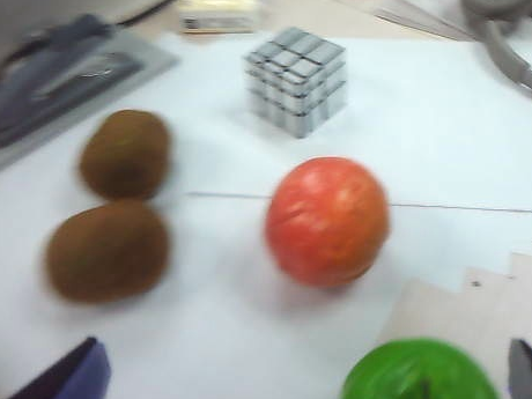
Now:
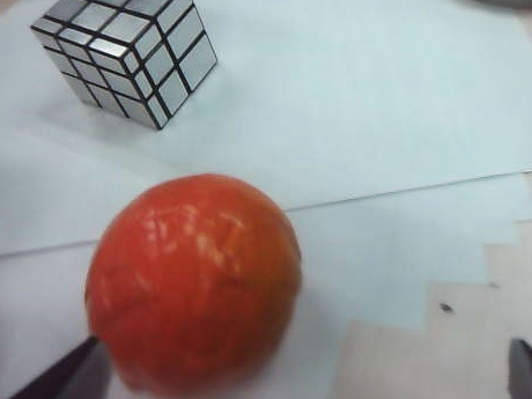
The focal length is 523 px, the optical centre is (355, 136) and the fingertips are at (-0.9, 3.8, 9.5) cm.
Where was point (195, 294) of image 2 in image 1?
[333, 215]
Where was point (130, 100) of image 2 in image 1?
[290, 114]
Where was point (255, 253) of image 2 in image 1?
[370, 203]
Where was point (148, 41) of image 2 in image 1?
[317, 78]
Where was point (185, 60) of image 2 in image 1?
[330, 97]
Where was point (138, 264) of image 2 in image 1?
[303, 194]
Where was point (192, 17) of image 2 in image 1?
[342, 70]
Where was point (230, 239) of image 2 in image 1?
[358, 192]
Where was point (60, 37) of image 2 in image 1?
[261, 67]
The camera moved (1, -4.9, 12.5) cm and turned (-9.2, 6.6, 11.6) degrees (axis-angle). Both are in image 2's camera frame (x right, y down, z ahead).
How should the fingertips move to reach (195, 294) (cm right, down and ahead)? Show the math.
In image 1: (333, 215)
Lens distortion: small
With the camera's turn undone = (333, 215) rotated by (9.2, -6.6, -11.6) degrees = (281, 140)
Disparity in y = 140 − 294 = -154 px
Pixels from centre = 140 − 136 = 4 px
Depth = (focal length × move down − pixels from centre × move ahead) ÷ disparity = (523 × (-4.9) − 4 × 12.5) ÷ (-154) = (-2562.7 − 50) ÷ (-154) = -2612.7 ÷ (-154) = 17.0 cm
Right of the camera = (x − centre x) × depth ÷ focal length = (195 − 355) × 17.0 ÷ 523 = -5.2 cm
Down from the camera = (y − centre y) × depth ÷ focal length = (294 − 136) × 17.0 ÷ 523 = 5.1 cm
From the fingertips = (right, down, depth) − fingertips = (-5.2, 5.1, 17.0) − (-0.9, 3.8, 9.5) = (-4.3, 1.3, 7.5) cm
Would closing now pinch that exact spot? no
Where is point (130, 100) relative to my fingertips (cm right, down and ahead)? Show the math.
In image 1: (290, 114)
Lens distortion: small
With the camera's turn undone = (290, 114) rotated by (9.2, -6.6, -11.6) degrees = (214, 48)
Disparity in x = 214 − 130 = 84 px
Pixels from centre = 214 − 355 = -141 px
Depth = (focal length × move right − pixels from centre × move ahead) ÷ disparity = (523 × 1 − (-141) × 12.5) ÷ 84 = (523 − (-1762.5)) ÷ 84 = 2285.5 ÷ 84 = 27.2 cm
Right of the camera = (x − centre x) × depth ÷ focal length = (130 − 355) × 27.2 ÷ 523 = -11.7 cm
Down from the camera = (y − centre y) × depth ÷ focal length = (100 − 136) × 27.2 ÷ 523 = -1.9 cm
From the fingertips = (right, down, depth) − fingertips = (-11.7, -1.9, 27.2) − (-0.9, 3.8, 9.5) = (-10.8, -5.7, 17.7) cm
Would closing now pinch that exact spot? no
